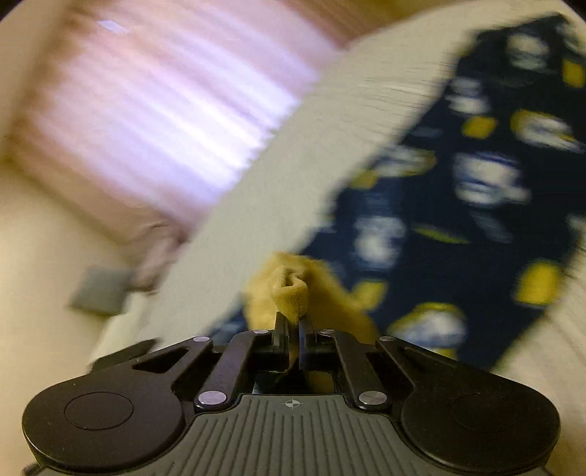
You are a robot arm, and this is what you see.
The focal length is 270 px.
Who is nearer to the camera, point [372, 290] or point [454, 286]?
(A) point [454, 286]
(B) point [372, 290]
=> A
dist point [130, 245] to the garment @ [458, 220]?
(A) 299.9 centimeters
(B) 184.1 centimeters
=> B
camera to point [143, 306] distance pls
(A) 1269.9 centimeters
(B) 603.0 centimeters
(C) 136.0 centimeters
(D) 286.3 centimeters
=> C
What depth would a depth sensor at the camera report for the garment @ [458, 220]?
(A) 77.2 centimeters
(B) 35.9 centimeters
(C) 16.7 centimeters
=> C
